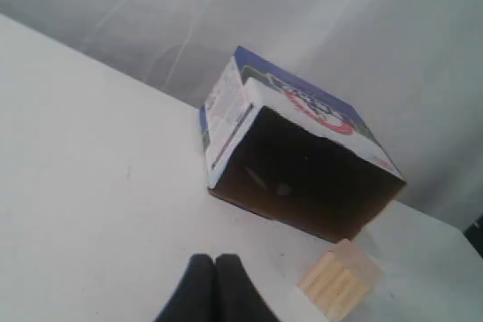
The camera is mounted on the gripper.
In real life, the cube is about 8 cm long.
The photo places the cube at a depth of 47 cm.
